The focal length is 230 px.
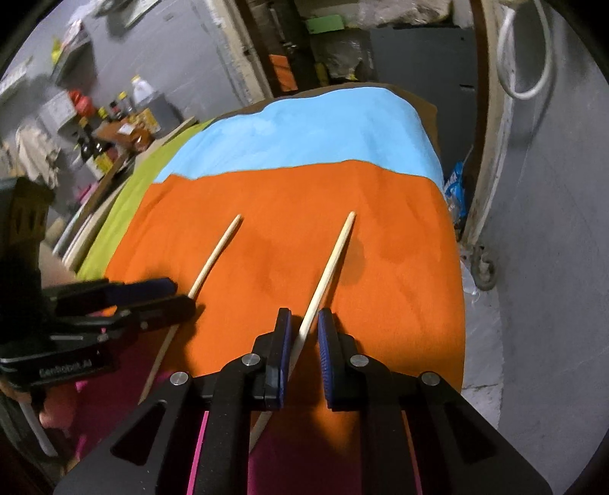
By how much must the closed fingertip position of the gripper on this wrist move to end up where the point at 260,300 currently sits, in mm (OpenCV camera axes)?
(-26, -9, 9)

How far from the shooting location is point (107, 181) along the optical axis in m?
0.401

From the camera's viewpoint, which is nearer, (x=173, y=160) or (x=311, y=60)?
(x=173, y=160)

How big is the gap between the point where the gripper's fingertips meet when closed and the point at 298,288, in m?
0.018

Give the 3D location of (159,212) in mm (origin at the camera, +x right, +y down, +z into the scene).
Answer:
(-169, -50, 238)

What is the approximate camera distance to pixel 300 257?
0.481 feet

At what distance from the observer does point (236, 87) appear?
537mm

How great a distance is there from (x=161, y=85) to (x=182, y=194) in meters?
0.646

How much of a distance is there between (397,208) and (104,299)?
226mm

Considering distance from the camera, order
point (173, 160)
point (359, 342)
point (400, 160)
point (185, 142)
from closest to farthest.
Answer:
point (359, 342), point (400, 160), point (173, 160), point (185, 142)

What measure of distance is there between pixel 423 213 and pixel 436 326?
0.244 feet

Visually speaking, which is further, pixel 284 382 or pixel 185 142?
pixel 185 142

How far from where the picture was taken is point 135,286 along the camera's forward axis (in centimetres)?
14.9

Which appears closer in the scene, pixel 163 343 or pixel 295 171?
pixel 163 343

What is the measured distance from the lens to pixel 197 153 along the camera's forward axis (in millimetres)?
285

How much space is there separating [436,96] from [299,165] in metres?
0.933

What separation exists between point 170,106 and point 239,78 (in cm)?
24.8

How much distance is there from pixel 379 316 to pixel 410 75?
983mm

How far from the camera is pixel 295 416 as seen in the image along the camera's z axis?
0.093 meters

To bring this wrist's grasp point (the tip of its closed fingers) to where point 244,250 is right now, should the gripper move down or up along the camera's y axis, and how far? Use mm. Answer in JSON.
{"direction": "up", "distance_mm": 39}

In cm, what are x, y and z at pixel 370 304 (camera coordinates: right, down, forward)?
(3.6, 2.6, 11.7)

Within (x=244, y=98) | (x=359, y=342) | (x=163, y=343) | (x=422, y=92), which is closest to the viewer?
(x=359, y=342)

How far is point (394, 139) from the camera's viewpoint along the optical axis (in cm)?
18.6

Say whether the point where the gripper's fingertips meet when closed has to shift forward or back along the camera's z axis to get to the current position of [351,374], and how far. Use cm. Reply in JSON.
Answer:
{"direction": "back", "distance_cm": 5.3}

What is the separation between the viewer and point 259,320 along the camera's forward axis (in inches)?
5.13

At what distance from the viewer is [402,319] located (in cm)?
10.7

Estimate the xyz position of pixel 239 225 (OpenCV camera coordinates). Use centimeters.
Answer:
(-5.0, -2.3, 18.2)
